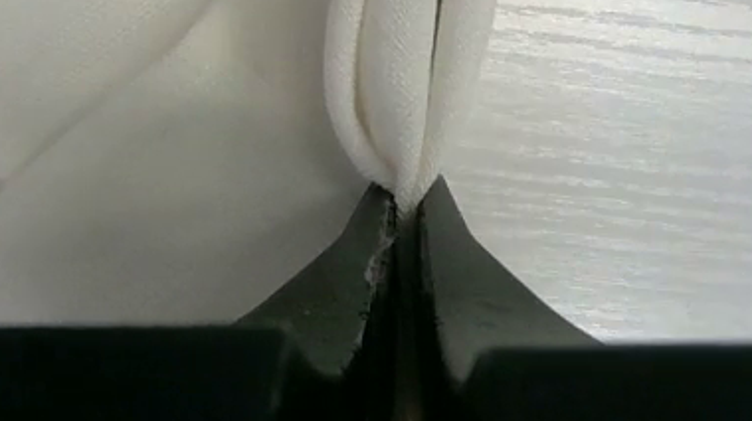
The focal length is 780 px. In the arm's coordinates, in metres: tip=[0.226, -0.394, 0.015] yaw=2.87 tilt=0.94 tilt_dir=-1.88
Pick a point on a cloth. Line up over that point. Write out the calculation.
Cloth: pixel (95, 72)
Going straight down, the gripper lands at: (403, 191)
Gap right in the image ≈ -0.060 m
Gap up in the image ≈ 0.024 m
Image right, in the arm's axes = (cos(yaw), sin(yaw)) = (cos(2.87), sin(2.87)) = (-0.963, 0.268)
Image up, in the arm's axes = (-sin(yaw), cos(yaw)) = (-0.268, -0.963)
Move = gap right · image right + gap up · image up = -0.060 · (-0.963, 0.268) + 0.024 · (-0.268, -0.963) = (0.051, -0.039) m
New position = tip + move = (0.226, -0.394) + (0.051, -0.039) = (0.277, -0.433) m
Length of the move = √(0.051² + (-0.039)²) = 0.064 m
Lined up before the move (within 0.02 m)? 0.064 ≥ 0.02, so no
